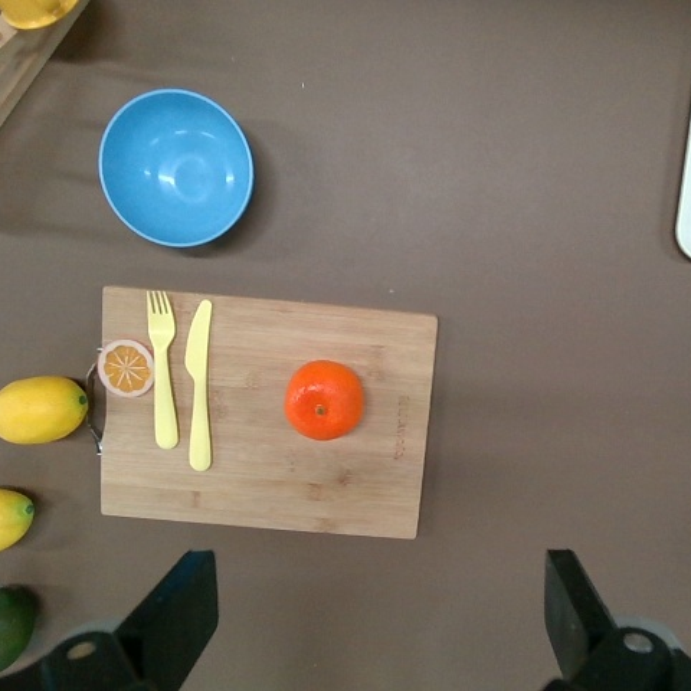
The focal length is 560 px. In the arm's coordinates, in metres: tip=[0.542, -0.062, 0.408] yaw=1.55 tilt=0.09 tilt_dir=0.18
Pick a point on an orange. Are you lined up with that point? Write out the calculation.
Orange: at (324, 396)
Going straight down, the gripper lands at: (400, 344)
Gap right in the image ≈ -0.068 m
Gap up in the image ≈ -0.036 m
Image right, in the arm's axes = (cos(yaw), sin(yaw)) = (cos(1.55), sin(1.55)) = (0.021, 1.000)
Image up, in the arm's axes = (-sin(yaw), cos(yaw)) = (-1.000, 0.021)
Move = gap right * image right + gap up * image up = -0.068 * (0.021, 1.000) + (-0.036) * (-1.000, 0.021) = (0.035, -0.069) m
New position = tip + move = (0.542, -0.062) + (0.035, -0.069) = (0.577, -0.131) m
Length of the move = sqrt(0.035^2 + (-0.069)^2) = 0.077 m
Lined up (within 0.02 m)? 0.077 >= 0.02, so no
